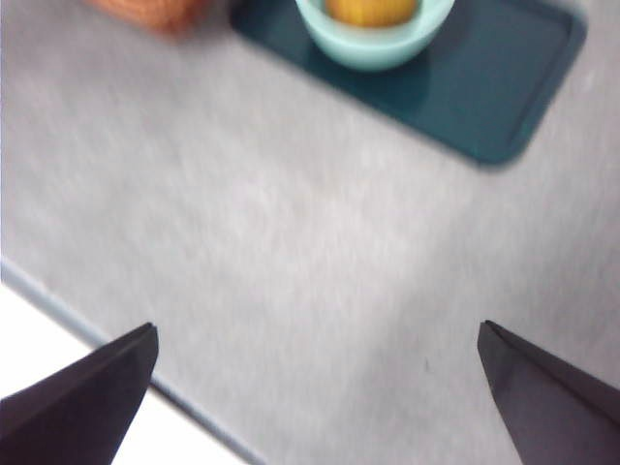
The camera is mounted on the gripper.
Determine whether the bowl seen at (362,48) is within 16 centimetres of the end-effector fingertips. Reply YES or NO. NO
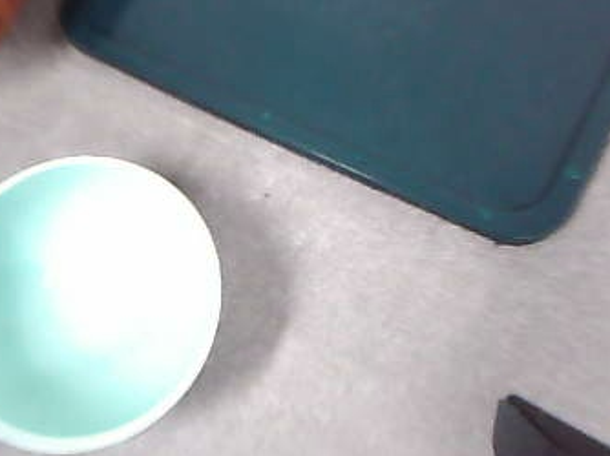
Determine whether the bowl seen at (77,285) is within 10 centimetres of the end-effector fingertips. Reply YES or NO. NO
